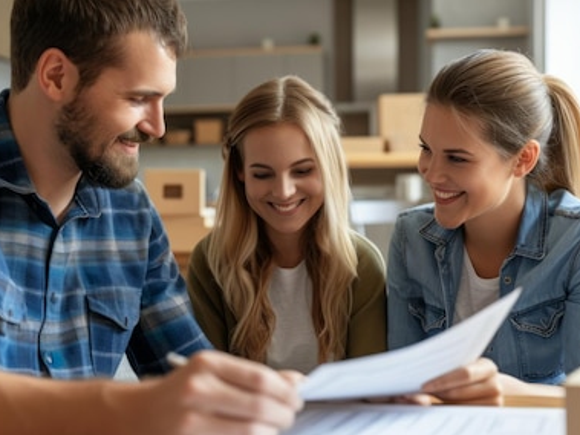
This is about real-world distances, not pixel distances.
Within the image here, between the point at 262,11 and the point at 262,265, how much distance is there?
23.3 ft

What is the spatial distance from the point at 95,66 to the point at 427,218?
0.74 metres

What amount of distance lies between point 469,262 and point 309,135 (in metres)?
0.40

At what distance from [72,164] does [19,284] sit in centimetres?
19

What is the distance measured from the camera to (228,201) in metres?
1.85

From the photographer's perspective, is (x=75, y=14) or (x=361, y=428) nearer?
(x=361, y=428)

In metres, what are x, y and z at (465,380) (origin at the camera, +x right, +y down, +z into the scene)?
(0.16, 0.15, 0.85)

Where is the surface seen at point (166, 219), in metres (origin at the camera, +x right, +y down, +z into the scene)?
(-0.34, 0.01, 2.52)

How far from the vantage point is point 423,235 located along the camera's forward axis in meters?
1.63

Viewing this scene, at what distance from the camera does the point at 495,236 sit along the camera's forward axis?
163 cm

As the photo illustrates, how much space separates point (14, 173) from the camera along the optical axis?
1089 millimetres

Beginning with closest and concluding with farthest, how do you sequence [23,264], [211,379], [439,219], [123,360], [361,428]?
1. [211,379]
2. [361,428]
3. [23,264]
4. [123,360]
5. [439,219]

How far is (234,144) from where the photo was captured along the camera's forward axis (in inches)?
73.7

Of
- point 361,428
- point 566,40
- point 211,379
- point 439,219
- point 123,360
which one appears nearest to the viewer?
point 211,379

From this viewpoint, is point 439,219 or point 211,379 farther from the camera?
point 439,219

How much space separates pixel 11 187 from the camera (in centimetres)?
107

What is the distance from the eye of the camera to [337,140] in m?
1.88

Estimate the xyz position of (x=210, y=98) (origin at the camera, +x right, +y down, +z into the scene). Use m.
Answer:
(-0.73, -1.08, 8.38)

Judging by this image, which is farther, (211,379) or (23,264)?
(23,264)

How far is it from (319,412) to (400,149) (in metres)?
3.57

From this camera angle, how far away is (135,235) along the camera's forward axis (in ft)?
3.96

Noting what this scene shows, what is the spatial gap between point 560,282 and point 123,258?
71cm

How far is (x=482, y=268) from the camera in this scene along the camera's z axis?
162 centimetres
